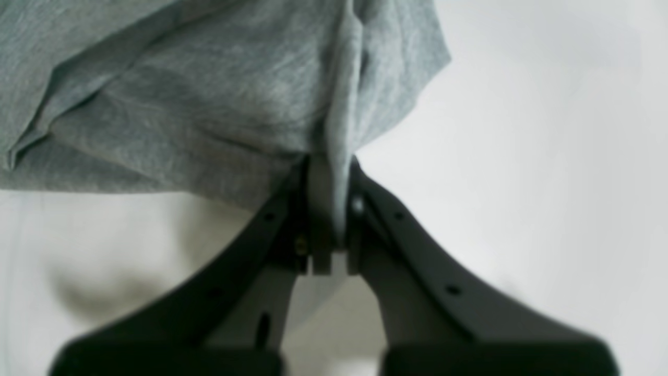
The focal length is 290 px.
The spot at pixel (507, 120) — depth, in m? 0.115 m.
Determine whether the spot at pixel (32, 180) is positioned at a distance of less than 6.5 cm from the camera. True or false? False.
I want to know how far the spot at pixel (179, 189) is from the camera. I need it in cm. 11.0 cm.
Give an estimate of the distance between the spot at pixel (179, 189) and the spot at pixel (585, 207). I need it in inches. 6.2 in.
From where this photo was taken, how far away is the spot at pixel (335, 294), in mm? 111 mm.
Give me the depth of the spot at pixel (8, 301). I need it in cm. 11.4 cm.
